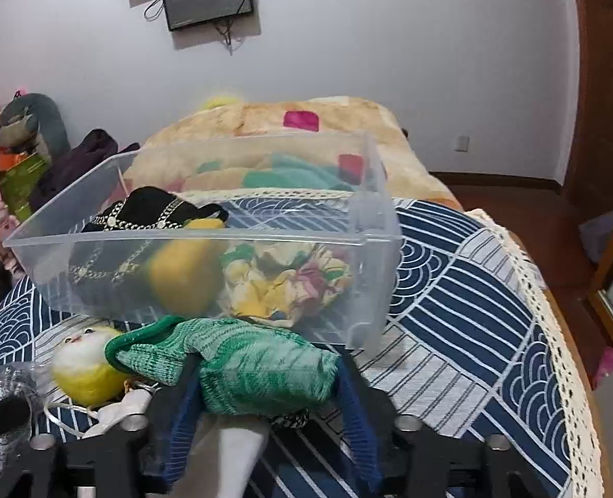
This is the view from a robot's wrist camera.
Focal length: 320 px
Question: I want to know how far the green knit sock seen at (262, 367) is from the camera. Tell me briefly.
Answer: Approximately 0.10 meters.

Question: Determine whether the flowered cloth seen at (288, 284) is positioned at a distance of less than 0.09 meters from the camera. True or false?
Answer: False.

Question: Looking at this photo, is the spot at (296, 374) or the spot at (496, 404) farther from where the picture was taken? Answer in a sentence.
Answer: The spot at (496, 404) is deeper.

Question: How far is the flowered cloth seen at (288, 284) located from the green knit sock seen at (262, 367)? Tell me briefly.
Answer: About 0.05 meters, straight-line.

Question: Estimate the camera's range to the spot at (384, 77). Tell me briefly.
Answer: Estimated at 1.37 meters.

Question: How far do you reckon the spot at (296, 374) is from the spot at (496, 404)? Tell me briefly.
Answer: Straight line: 0.11 meters.

